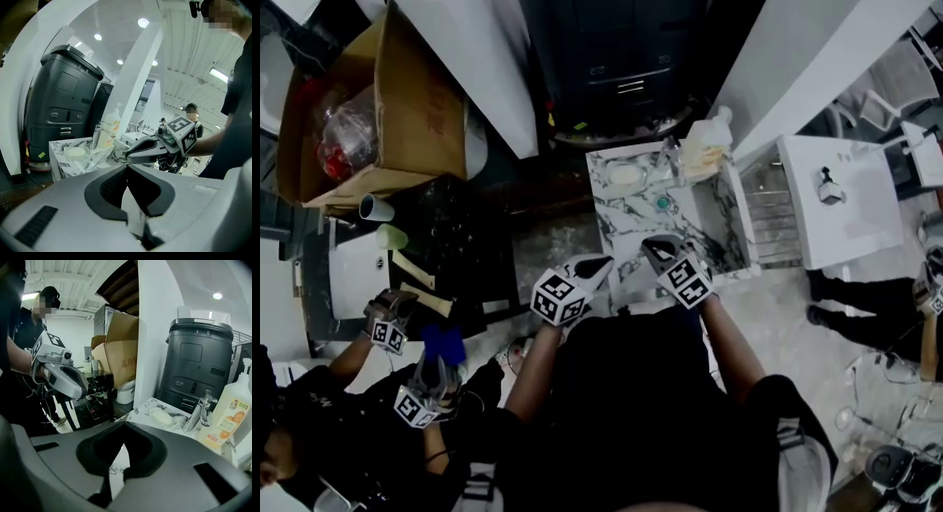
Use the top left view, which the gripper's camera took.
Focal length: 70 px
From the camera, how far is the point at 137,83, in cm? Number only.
67.3
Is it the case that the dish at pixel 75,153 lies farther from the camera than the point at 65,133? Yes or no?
No
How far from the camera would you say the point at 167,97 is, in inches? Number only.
151.6
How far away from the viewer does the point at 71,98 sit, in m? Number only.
0.498
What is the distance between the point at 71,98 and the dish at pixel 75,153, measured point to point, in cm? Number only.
44.1
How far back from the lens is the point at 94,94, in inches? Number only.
38.9
